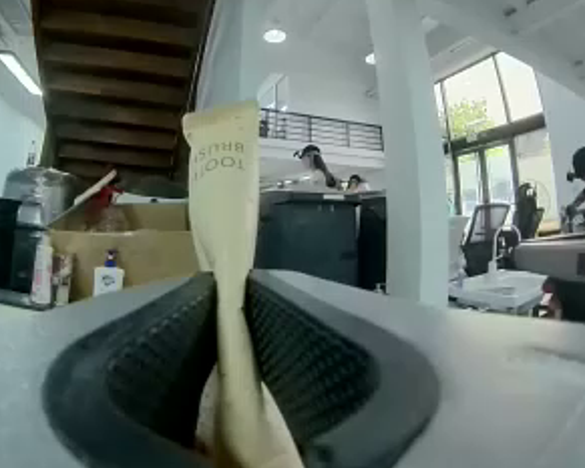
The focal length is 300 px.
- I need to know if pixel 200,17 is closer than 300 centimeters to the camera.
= Yes
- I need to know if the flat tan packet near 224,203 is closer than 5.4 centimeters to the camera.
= No
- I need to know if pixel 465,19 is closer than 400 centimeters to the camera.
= Yes
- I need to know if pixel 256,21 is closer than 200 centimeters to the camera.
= Yes
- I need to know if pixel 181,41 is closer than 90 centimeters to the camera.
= No
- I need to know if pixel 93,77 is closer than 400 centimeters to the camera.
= Yes
